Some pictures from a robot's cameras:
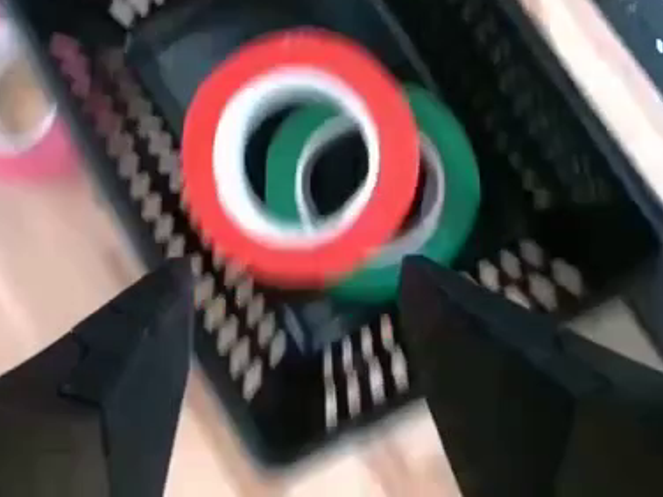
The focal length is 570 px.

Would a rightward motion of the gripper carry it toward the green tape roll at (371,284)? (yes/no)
yes
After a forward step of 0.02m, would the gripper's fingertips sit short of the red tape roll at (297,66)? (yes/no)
yes
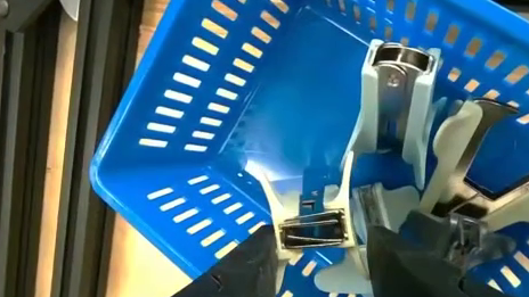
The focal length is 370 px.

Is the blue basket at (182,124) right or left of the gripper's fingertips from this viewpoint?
left
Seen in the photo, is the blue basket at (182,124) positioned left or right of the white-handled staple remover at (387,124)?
left
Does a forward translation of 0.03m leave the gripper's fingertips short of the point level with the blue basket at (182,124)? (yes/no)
yes
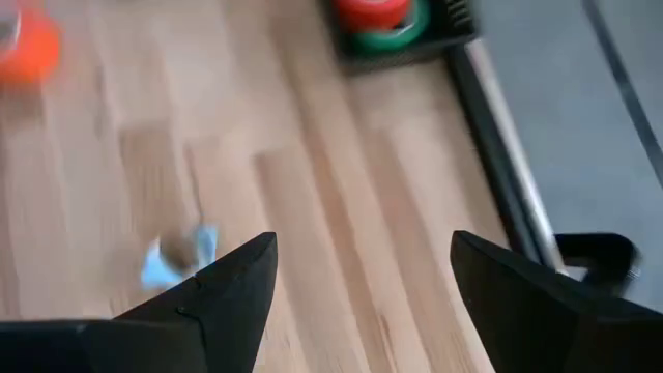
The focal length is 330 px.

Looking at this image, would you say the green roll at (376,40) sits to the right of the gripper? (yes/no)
yes
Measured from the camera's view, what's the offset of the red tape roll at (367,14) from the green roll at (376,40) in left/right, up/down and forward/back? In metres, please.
0.009 left, 0.013 up, 0.016 back
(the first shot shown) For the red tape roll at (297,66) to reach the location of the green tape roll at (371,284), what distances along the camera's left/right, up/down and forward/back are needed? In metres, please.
0.023 right, 0.060 down, 0.018 forward
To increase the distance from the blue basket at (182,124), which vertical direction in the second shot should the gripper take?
down
